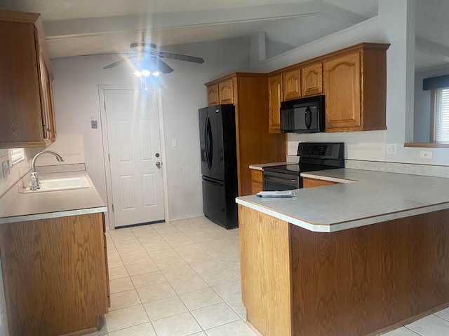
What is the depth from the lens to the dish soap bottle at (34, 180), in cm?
302.7
